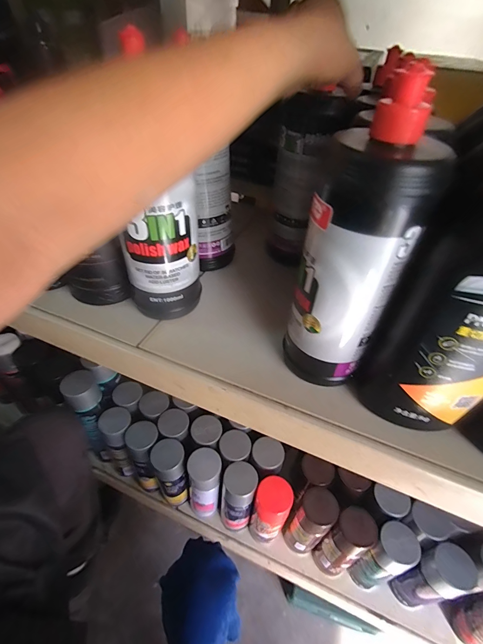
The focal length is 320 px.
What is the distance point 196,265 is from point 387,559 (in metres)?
0.562

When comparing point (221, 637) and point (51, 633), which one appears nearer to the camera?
point (221, 637)

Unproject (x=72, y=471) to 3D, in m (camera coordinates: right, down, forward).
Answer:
(-0.296, 0.263, 0.559)

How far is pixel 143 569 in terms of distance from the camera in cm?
74.8

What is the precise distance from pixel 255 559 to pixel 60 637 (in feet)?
1.184

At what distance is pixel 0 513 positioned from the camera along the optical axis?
0.442 meters

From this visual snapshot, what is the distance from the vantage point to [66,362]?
68.0 centimetres

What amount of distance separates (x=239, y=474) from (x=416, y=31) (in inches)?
81.85

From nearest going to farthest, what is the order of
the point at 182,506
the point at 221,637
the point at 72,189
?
the point at 72,189 → the point at 221,637 → the point at 182,506

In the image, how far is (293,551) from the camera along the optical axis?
0.648 meters

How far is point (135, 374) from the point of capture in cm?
35.5

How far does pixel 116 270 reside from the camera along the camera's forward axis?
0.359 meters

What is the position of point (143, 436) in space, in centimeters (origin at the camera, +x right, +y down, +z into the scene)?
(-19.1, 22.5, 62.5)

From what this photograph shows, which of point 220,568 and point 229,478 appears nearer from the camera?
point 220,568

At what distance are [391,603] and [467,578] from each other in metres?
0.206

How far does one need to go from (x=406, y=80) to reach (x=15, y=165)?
0.656ft

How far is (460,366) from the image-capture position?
0.736 feet

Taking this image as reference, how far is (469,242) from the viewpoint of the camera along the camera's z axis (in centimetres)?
18.8

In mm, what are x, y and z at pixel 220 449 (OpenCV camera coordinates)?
(-41, 247, 619)

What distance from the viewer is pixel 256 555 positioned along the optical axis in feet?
2.150

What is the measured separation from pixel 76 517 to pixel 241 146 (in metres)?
0.768

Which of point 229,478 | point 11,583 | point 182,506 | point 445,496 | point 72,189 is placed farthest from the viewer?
point 182,506

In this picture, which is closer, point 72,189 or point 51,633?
point 72,189
